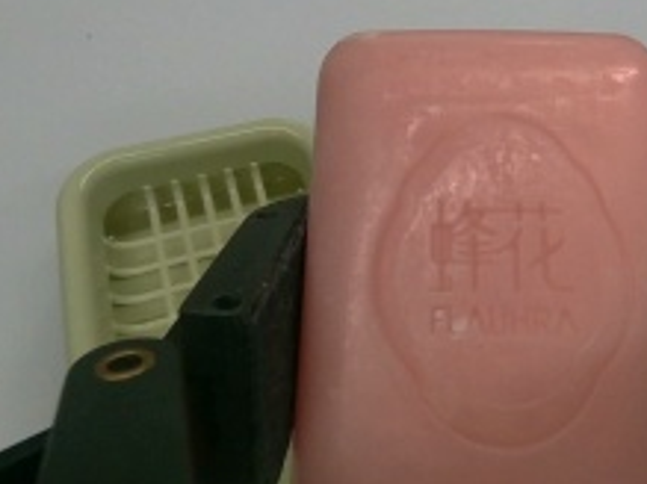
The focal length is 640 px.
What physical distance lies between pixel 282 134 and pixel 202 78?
72 mm

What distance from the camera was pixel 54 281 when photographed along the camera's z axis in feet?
0.738

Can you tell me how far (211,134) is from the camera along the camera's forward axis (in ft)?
0.707

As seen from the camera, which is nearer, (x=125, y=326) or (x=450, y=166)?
(x=450, y=166)

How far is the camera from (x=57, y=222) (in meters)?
0.200

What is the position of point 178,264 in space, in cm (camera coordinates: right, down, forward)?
(-4.4, 0.7, 21.0)

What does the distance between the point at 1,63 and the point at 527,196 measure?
0.257 meters

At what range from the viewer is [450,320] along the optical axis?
0.077 m

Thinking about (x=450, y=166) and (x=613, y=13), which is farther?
(x=613, y=13)

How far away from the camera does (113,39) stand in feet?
0.921

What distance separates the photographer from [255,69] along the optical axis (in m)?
0.273

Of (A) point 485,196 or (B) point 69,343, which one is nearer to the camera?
(A) point 485,196

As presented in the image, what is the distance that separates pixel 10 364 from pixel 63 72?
0.400 ft

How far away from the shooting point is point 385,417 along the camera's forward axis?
0.076 m

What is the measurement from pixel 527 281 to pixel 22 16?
279mm

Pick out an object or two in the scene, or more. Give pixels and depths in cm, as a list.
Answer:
- pale green plastic soap dish [166,219]: 21.9 cm

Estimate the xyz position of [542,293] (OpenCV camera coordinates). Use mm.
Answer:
(27, 6, 76)

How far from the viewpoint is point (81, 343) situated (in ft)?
0.592
